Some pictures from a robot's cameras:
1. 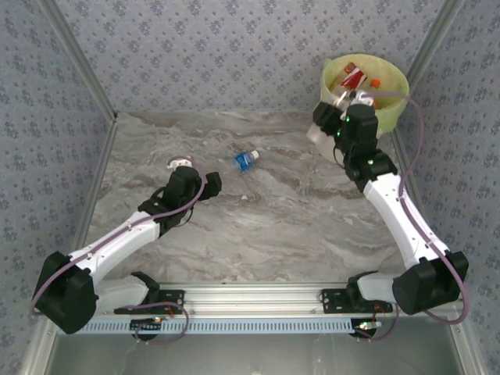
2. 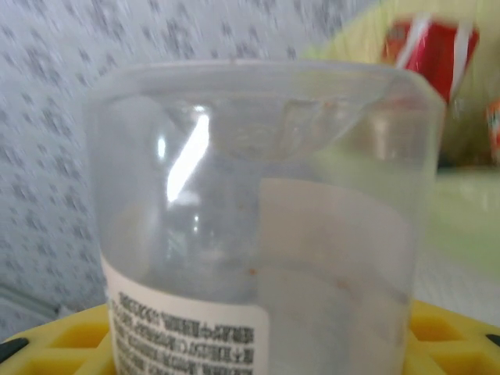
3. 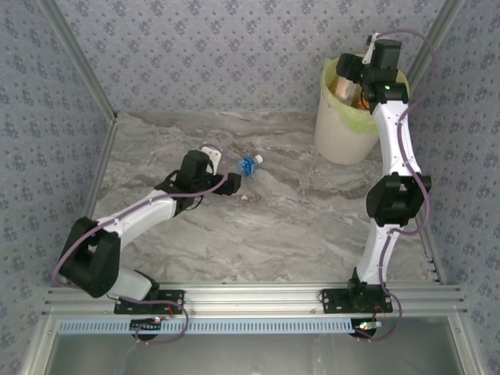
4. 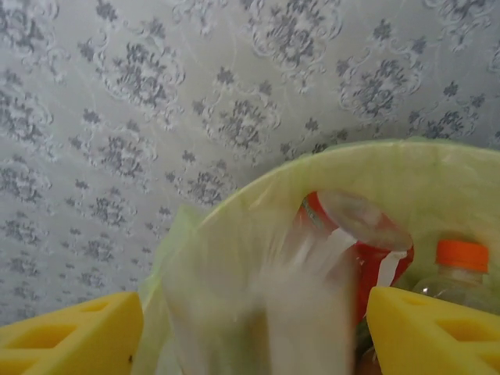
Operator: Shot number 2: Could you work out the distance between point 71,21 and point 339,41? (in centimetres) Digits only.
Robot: 31.5
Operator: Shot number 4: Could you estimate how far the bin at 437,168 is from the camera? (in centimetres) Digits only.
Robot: 18.8
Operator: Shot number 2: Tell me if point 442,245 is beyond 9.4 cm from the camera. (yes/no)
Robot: Yes
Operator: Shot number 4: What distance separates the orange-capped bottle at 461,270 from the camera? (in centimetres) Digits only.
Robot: 20.6
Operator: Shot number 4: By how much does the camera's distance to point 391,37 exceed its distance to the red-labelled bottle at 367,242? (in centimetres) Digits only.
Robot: 4.4
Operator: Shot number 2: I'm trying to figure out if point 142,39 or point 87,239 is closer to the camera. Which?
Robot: point 142,39
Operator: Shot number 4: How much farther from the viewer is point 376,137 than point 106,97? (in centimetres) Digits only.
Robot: 4.2
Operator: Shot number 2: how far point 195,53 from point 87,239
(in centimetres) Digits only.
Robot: 46.7
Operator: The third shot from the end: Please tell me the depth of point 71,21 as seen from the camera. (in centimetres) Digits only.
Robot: 36.2
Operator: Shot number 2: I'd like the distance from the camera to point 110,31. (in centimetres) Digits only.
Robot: 37.0
